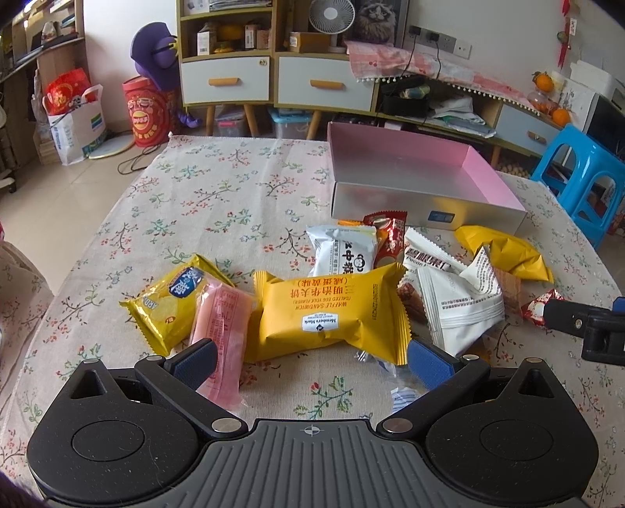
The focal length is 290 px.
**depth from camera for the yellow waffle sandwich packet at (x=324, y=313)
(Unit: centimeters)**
19cm.

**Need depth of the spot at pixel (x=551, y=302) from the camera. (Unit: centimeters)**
14cm.

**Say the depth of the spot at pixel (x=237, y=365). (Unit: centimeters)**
18cm.

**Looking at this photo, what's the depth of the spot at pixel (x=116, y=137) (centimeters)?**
124cm.

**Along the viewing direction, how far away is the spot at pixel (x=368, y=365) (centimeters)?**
21cm.

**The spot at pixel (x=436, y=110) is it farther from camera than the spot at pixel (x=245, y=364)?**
Yes.

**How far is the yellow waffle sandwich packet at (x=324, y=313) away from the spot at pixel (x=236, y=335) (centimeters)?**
6cm.

